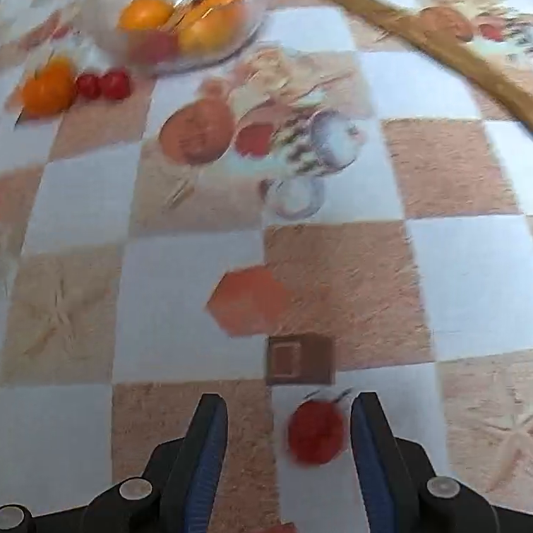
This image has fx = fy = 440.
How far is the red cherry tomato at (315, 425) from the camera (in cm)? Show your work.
Physical size ≈ 2.4 cm
Endpoints: (315, 399), (315, 465)
Size in pixels = 465 - 399 = 66 px
Distance = focal length * physical size / size in pixels = 440 * 2.4 / 66 = 16.0 cm
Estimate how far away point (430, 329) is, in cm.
16.7
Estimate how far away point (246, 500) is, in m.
0.144
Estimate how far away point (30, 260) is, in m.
0.192
